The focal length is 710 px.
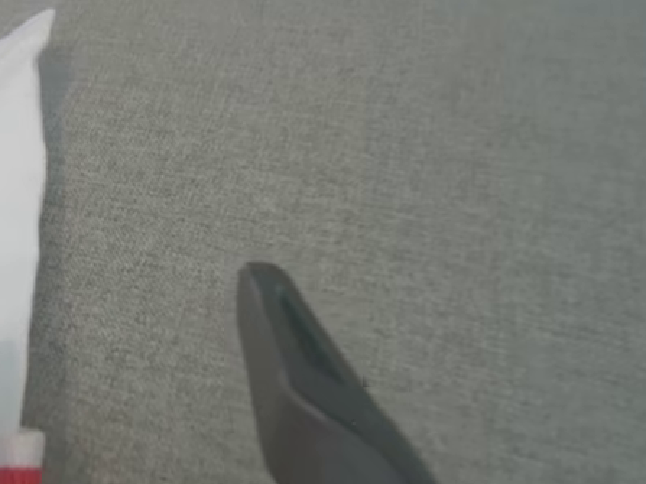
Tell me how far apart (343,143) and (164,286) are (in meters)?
0.055

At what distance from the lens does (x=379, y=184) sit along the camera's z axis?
16.7 cm

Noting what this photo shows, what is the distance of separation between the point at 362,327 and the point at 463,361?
18mm

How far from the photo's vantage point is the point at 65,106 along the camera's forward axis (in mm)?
171

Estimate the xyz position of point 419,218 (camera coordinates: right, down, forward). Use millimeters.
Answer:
(19, -5, 163)

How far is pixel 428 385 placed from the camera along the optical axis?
143mm

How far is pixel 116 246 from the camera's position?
149mm

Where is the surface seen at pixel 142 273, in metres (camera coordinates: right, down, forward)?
(-0.036, 0.007, 0.147)

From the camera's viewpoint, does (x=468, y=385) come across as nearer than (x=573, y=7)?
Yes

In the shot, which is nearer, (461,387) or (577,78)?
(461,387)

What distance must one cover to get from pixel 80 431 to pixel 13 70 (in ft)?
0.285

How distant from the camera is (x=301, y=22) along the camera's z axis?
7.76 inches

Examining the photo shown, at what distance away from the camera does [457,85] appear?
187mm

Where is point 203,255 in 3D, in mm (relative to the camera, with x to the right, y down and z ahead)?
(-24, 3, 151)

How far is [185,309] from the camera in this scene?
14.4 cm

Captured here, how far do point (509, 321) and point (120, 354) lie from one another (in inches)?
2.87

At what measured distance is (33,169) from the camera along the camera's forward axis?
14.1 cm

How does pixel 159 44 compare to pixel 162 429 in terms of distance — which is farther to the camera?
pixel 159 44

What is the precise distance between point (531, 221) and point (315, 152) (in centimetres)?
4.5

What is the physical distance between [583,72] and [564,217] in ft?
0.151

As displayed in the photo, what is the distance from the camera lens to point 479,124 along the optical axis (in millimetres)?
180
